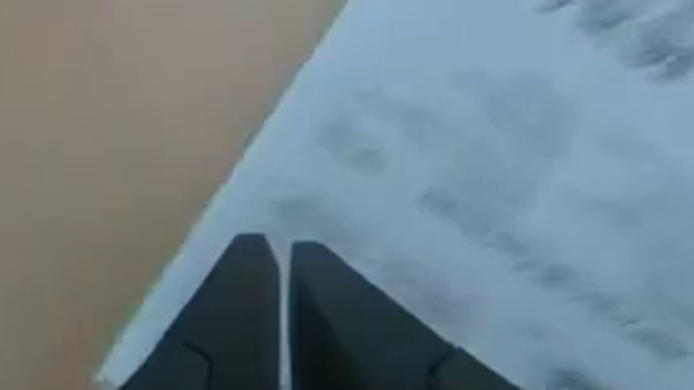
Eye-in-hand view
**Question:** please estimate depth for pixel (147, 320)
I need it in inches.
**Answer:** 5.8 inches

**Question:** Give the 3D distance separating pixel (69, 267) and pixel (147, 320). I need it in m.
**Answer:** 0.018 metres

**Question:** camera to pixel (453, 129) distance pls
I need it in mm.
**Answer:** 139 millimetres

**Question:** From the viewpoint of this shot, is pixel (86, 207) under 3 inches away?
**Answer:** no

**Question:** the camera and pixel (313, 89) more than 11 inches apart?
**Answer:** no

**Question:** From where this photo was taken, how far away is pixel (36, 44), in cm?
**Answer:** 15.1 centimetres

